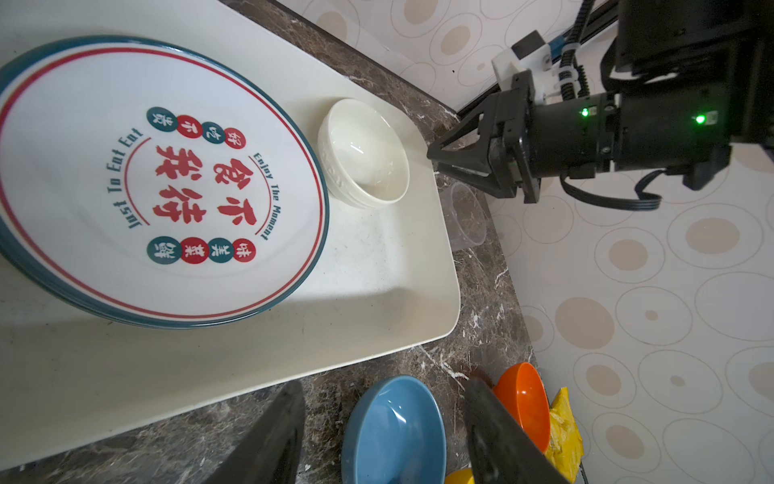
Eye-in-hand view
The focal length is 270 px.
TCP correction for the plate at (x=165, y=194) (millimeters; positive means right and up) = (-152, 30)
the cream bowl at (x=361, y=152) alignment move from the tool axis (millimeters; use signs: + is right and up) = (-25, 28)
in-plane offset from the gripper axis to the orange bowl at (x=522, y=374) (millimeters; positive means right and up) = (226, -286)
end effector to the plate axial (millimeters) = 125
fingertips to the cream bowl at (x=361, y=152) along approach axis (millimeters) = 297
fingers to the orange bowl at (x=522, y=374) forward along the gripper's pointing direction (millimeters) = 238
